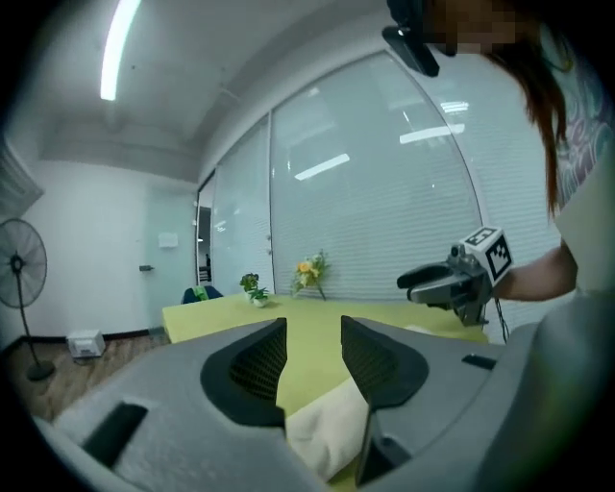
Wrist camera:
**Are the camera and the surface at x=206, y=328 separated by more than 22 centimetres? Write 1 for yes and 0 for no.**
1

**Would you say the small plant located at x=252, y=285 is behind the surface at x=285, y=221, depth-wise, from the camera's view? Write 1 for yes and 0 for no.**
0

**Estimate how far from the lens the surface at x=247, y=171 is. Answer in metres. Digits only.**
1.157

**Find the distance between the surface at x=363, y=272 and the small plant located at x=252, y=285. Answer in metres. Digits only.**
0.569

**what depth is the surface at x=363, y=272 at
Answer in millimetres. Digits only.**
608

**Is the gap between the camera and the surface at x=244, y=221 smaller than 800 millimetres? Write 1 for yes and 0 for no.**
0

